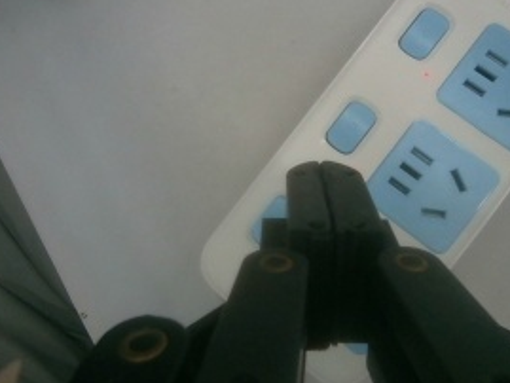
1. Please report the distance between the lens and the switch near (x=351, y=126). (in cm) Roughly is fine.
About 14 centimetres from the camera.
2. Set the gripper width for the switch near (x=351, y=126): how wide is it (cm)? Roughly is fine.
Just about 1 centimetre.
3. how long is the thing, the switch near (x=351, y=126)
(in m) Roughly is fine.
Maybe 0.02 metres.
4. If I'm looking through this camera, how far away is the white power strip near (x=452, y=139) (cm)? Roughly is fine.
The depth is 14 centimetres.
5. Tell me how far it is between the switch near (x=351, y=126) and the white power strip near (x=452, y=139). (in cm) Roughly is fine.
I get 3 centimetres.
